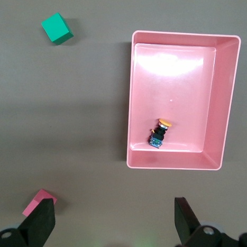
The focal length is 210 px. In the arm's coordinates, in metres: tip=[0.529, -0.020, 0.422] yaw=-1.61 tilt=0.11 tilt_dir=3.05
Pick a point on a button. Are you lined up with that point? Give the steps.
Button: pixel (160, 132)
Going straight down, the gripper lands at: (123, 113)
Error right in the image: about 0.100 m
Error up in the image: about -0.052 m
Image right, in the arm's axes = (cos(yaw), sin(yaw)) = (cos(-1.61), sin(-1.61)) = (-0.039, -0.999)
Image up, in the arm's axes = (-sin(yaw), cos(yaw)) = (0.999, -0.039)
Move = error right * image right + error up * image up = 0.100 * (-0.039, -0.999) + (-0.052) * (0.999, -0.039) = (-0.056, -0.098) m
Goal = tip + move = (0.529, -0.020) + (-0.056, -0.098) = (0.473, -0.118) m
Length of the move = sqrt((-0.056)^2 + (-0.098)^2) = 0.113 m
Lined up (within 0.02 m)? 0.113 >= 0.02, so no
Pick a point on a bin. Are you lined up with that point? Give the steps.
Bin: pixel (227, 103)
Going straight down, the gripper lands at: (123, 113)
Error right in the image: about 0.253 m
Error up in the image: about 0.035 m
Image right, in the arm's axes = (cos(yaw), sin(yaw)) = (cos(-1.61), sin(-1.61)) = (-0.039, -0.999)
Image up, in the arm's axes = (-sin(yaw), cos(yaw)) = (0.999, -0.039)
Move = error right * image right + error up * image up = 0.253 * (-0.039, -0.999) + 0.035 * (0.999, -0.039) = (0.025, -0.254) m
Goal = tip + move = (0.529, -0.020) + (0.025, -0.254) = (0.554, -0.274) m
Length of the move = sqrt(0.025^2 + (-0.254)^2) = 0.255 m
Lined up (within 0.02 m)? 0.255 >= 0.02, so no
